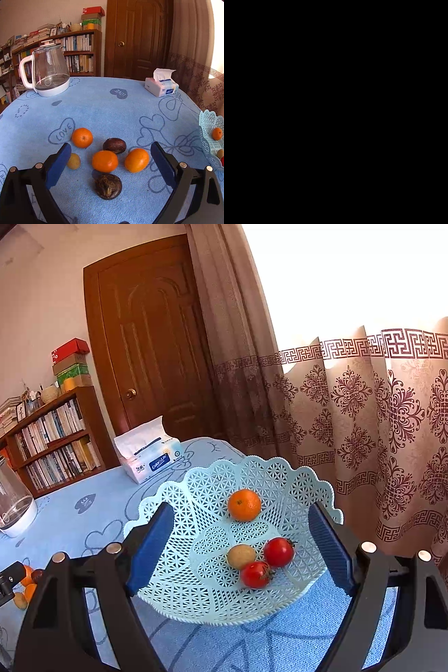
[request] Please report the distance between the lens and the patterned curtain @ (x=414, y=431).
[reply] 250 mm.
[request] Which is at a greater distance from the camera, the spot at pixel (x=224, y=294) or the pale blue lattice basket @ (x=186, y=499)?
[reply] The spot at pixel (x=224, y=294).
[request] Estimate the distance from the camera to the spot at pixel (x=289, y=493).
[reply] 237 mm.
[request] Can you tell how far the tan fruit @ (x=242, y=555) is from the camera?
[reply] 179 mm.
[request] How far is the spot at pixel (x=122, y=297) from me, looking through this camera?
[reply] 1074 mm.
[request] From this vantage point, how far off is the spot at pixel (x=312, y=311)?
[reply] 551 mm.
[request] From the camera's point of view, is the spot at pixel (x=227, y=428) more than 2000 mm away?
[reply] Nope.
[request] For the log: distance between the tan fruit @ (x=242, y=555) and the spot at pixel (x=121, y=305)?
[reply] 1601 mm.
